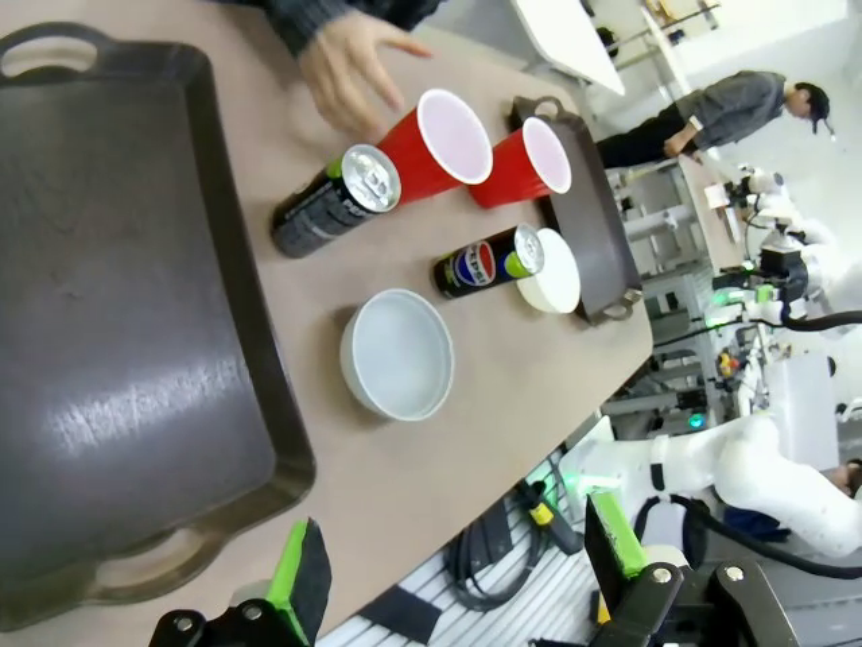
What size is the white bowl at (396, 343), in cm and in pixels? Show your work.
True size ≈ 12.1 cm
Edge pixels: (397, 289), (397, 419)
Size in the image = 419 - 289 = 130 px
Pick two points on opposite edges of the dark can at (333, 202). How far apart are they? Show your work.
True size ≈ 4.8 cm
Edge pixels: (318, 174), (348, 230)
Size in the image = √((348 - 318)² + (230 - 174)²) = 64 px
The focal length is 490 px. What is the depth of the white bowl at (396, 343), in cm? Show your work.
Distance = focal length × true size / size in the image = 490 × 12.1 / 130 = 45.6 cm
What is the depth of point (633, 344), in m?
0.86
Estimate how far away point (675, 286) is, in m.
2.05
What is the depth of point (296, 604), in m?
0.09
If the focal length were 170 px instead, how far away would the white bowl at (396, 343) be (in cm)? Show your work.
Distance = focal length × true size / size in the image = 170 × 12.1 / 130 = 15.8 cm
